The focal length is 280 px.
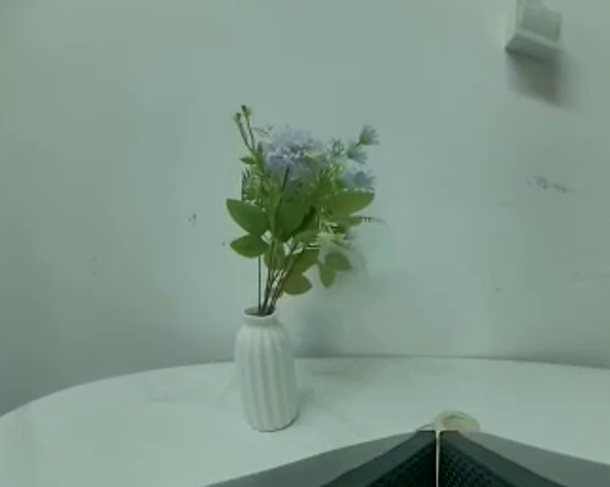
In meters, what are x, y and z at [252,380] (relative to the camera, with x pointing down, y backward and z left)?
(0.126, -0.268, 0.057)

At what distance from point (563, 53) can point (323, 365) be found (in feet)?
2.158

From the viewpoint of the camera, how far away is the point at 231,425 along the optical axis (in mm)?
287

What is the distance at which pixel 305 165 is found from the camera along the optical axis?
10.15 inches

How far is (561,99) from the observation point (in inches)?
12.84

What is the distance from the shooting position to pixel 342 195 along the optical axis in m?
0.274

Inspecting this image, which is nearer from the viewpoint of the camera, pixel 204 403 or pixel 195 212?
pixel 204 403

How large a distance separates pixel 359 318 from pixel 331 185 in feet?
0.741

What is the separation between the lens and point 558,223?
33.6 centimetres

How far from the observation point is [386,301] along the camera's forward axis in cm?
41.3

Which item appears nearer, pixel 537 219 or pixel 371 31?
pixel 537 219

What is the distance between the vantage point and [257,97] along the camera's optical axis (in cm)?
44.8

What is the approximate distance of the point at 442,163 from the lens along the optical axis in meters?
0.383

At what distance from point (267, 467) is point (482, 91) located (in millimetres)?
550

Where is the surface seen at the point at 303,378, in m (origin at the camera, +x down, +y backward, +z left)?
(0.179, -0.371, 0.012)

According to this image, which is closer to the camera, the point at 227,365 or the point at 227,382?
the point at 227,382

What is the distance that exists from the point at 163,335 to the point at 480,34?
2.368 feet

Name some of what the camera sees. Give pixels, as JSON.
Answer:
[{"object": "container", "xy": [454, 425]}]
